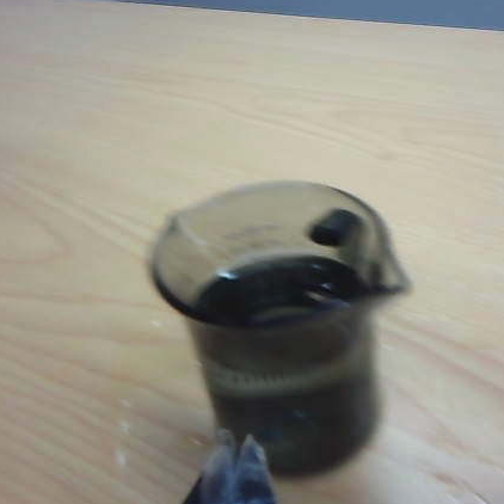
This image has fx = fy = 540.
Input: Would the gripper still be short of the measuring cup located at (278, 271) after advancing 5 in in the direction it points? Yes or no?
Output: No
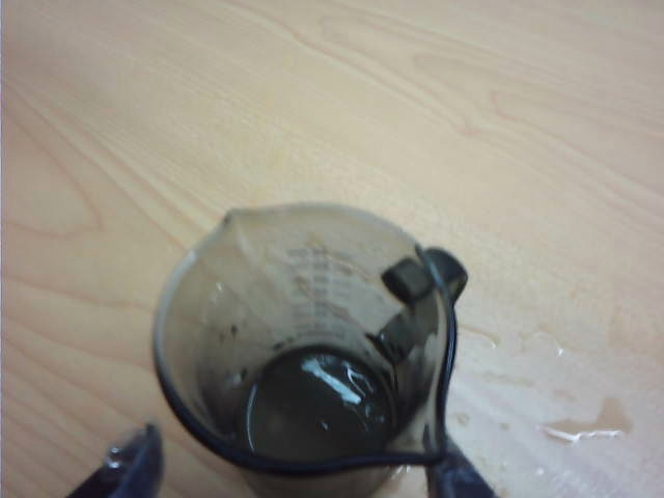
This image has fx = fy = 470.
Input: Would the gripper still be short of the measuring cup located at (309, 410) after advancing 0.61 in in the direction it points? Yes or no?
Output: Yes
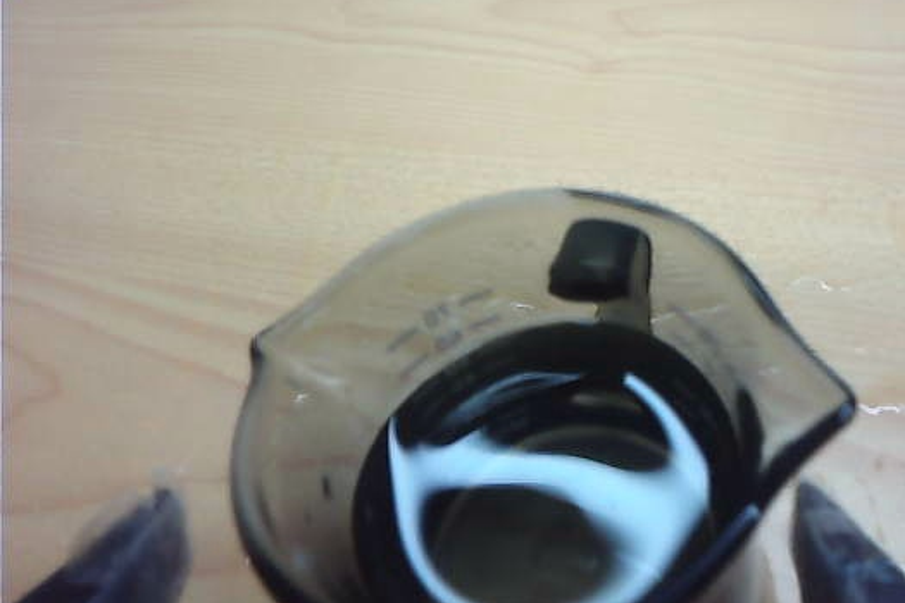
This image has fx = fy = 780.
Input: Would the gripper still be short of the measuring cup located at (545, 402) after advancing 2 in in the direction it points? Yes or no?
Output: No
